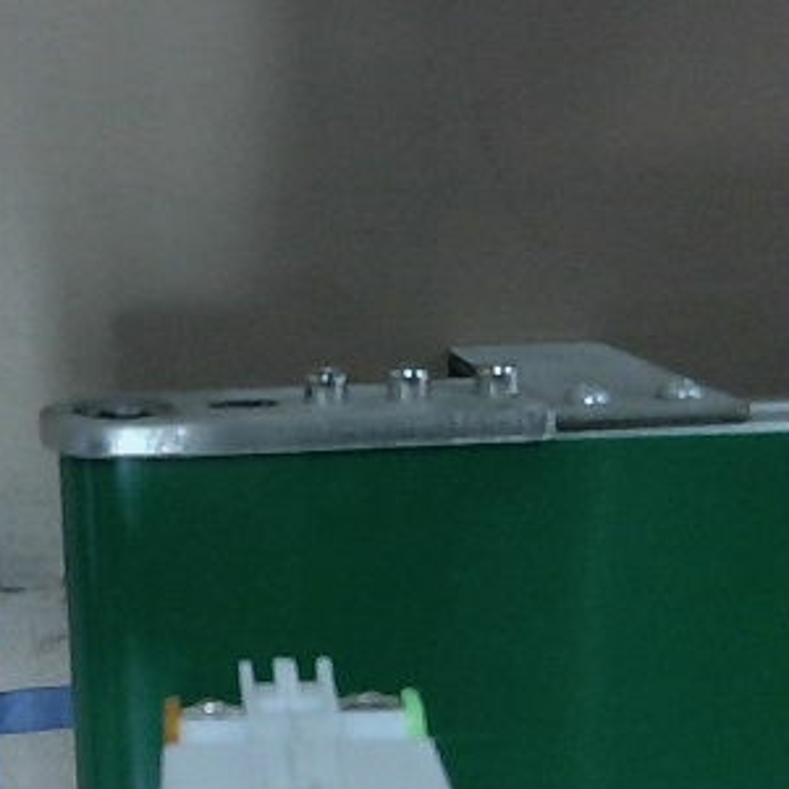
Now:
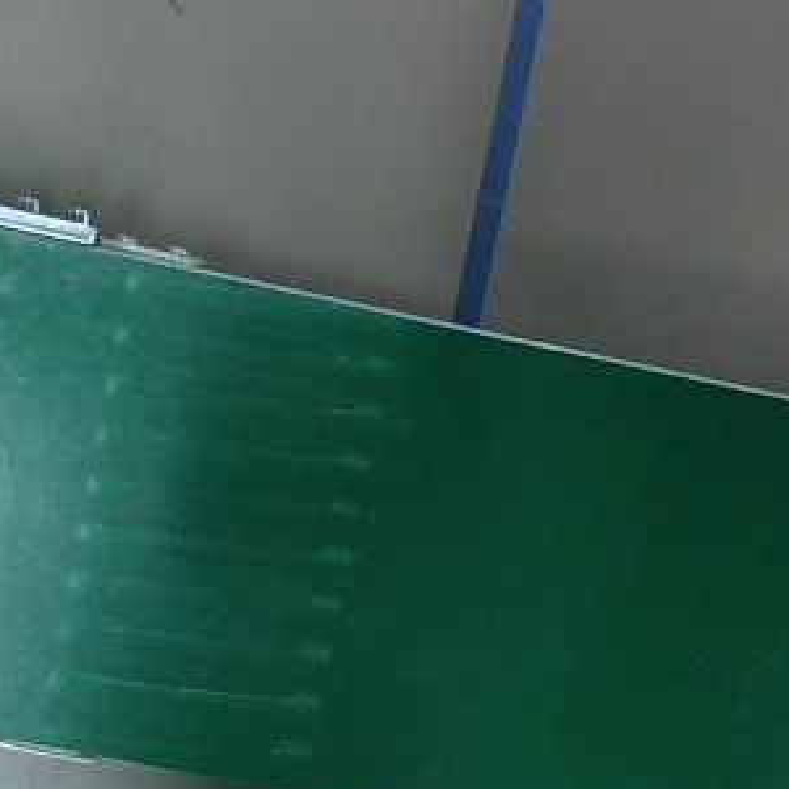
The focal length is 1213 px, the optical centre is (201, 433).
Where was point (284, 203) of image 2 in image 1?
[721, 203]
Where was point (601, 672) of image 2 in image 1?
out of view
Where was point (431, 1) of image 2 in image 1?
out of view
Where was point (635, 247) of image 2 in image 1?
out of view
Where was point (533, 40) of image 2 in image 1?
out of view
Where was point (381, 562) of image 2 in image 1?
out of view
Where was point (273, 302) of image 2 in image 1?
out of view
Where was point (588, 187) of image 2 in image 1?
out of view
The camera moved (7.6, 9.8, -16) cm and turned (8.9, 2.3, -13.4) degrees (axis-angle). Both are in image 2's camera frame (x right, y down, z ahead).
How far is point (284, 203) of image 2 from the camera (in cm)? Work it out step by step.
In image 1: (721, 203)
Lens distortion: small
Without the rotation = (721, 203) rotated by (-8.9, -2.3, 13.4) degrees = (676, 512)
Disparity in x = 676 - 284 = 392 px
Pixels from centre = 676 - 201 = 475 px
Depth = (focal length · move right - pixels from centre · move ahead) / disparity = (1213 · 7.6 - 475 · (-16)) / 392 = (9218.8 - (-7600)) / 392 = 16818.8 / 392 = 42.9 cm
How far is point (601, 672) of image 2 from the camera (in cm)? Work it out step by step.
In image 1: out of view, so can't triangulate
Depth by eye ≈ 37.4 cm
